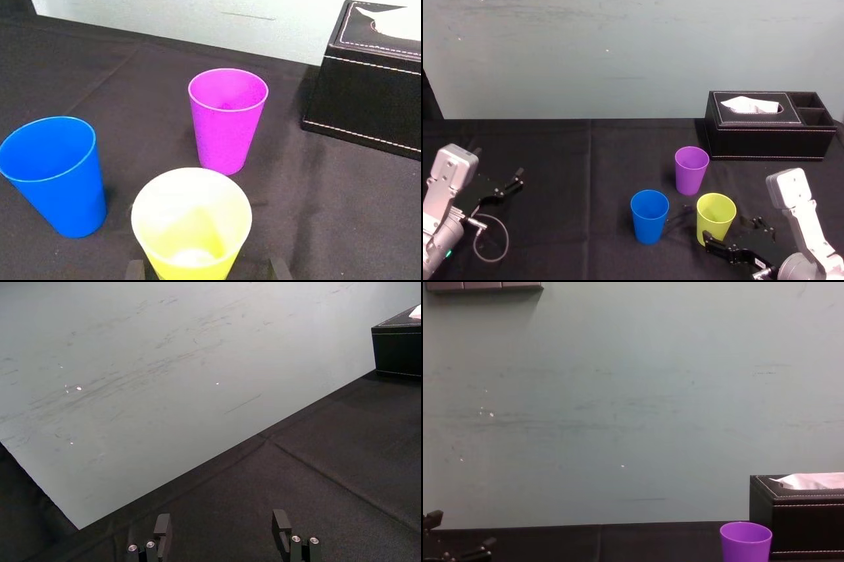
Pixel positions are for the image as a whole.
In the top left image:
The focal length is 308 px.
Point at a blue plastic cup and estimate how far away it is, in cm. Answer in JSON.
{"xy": [55, 177], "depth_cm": 18.2}
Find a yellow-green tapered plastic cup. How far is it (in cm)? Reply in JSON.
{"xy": [191, 235], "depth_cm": 21.9}
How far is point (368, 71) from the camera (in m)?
0.26
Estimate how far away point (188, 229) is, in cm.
21.5
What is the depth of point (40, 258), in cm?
23.5
